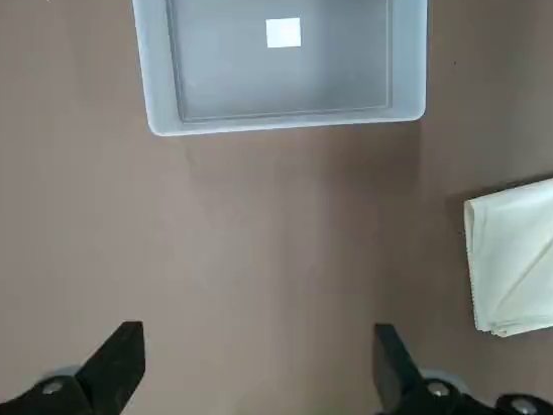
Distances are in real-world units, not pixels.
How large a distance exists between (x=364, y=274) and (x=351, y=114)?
0.802ft

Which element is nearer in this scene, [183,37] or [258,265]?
[183,37]

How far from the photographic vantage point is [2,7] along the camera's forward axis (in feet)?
1.696

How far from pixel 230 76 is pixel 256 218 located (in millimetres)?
206

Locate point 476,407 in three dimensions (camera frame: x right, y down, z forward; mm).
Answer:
(50, 50, 97)

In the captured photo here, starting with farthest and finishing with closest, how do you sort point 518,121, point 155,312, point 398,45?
point 155,312
point 518,121
point 398,45

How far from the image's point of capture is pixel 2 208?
582 millimetres

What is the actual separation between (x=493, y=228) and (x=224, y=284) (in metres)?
0.413

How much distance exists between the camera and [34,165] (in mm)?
566

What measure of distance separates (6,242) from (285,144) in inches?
17.55

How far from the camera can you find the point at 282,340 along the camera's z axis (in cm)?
63.2

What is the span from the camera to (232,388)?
0.653 m

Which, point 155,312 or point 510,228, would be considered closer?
point 510,228

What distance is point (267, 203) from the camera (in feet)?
1.901

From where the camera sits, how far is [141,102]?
0.546m

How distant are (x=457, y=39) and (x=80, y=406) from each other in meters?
0.592

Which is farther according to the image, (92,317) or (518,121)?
(92,317)

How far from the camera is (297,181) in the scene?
572 millimetres

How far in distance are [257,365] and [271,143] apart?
1.179ft

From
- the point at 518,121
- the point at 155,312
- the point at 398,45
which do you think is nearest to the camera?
the point at 398,45

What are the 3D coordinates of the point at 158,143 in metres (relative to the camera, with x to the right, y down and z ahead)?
(-0.168, -0.091, 0.559)

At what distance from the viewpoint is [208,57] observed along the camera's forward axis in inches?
21.02

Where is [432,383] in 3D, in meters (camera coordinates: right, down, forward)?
(0.039, 0.044, 0.097)
